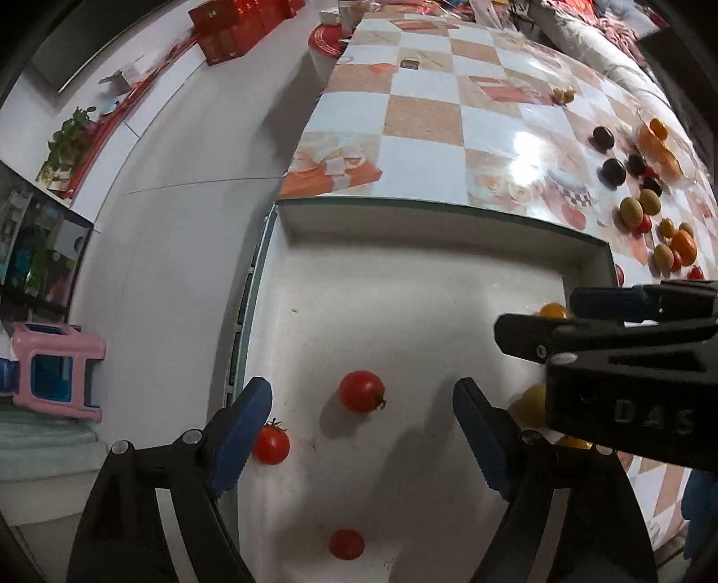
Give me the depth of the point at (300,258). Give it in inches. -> 6.5 inches.
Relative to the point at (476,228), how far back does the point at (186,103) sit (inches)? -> 36.7 inches.
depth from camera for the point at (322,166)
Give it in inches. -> 7.2 inches.
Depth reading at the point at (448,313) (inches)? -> 5.9 inches.
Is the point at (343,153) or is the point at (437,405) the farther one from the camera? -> The point at (343,153).
